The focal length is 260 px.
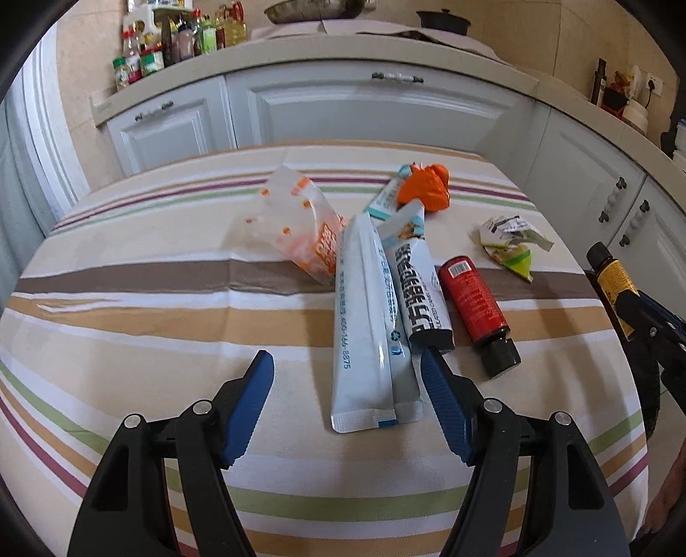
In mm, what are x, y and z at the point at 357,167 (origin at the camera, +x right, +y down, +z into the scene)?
(12, -131, 265)

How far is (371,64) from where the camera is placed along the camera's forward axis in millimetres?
420

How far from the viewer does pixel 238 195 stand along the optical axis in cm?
23.0

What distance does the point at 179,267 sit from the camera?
167 mm

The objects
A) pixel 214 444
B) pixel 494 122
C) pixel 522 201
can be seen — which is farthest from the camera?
pixel 494 122

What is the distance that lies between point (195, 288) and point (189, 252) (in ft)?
0.14

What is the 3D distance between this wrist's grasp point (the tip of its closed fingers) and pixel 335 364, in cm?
1.6

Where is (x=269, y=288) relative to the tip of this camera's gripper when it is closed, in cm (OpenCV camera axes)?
(-4.7, -3.4, 2.6)

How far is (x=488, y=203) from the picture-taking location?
0.23m

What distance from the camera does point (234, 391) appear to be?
0.08 m

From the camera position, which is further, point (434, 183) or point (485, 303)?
point (434, 183)

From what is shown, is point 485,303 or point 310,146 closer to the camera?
point 485,303

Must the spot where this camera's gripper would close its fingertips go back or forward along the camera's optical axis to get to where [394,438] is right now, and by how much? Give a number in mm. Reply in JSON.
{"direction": "back", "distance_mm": 28}

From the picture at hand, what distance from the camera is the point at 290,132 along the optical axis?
0.55 m

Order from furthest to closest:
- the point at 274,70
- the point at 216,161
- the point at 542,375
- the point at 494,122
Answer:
the point at 494,122 → the point at 274,70 → the point at 216,161 → the point at 542,375

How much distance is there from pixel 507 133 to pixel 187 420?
2.761ft

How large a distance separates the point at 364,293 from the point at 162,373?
4.75 inches

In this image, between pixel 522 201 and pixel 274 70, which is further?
pixel 274 70

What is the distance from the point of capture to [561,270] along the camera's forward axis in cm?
17.2

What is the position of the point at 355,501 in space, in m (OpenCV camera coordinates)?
(0.004, 0.090, 0.084)

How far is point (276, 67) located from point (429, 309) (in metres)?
0.60

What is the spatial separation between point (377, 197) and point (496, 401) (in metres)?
0.19

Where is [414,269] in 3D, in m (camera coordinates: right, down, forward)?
(0.034, -0.009, 0.127)

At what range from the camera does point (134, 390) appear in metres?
0.11

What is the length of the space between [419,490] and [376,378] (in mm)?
57

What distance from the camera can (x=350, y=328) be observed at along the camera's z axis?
4.56 inches

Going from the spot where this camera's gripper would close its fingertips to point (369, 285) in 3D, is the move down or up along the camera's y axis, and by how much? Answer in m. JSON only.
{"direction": "up", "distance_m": 0.036}
